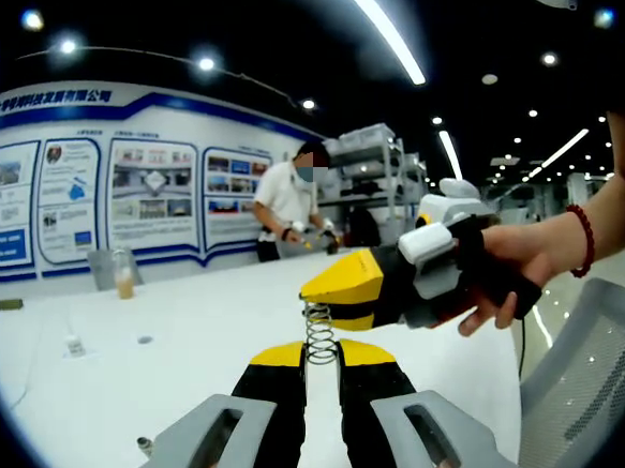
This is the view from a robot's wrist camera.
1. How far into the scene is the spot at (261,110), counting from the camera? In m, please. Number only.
2.69
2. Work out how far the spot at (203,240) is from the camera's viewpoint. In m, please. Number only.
2.17
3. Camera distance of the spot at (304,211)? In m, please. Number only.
1.66
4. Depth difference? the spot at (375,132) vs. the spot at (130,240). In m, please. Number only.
0.71
